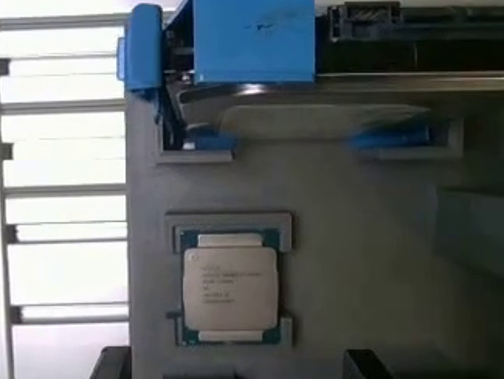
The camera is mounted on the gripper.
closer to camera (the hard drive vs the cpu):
the hard drive
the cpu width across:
4 cm
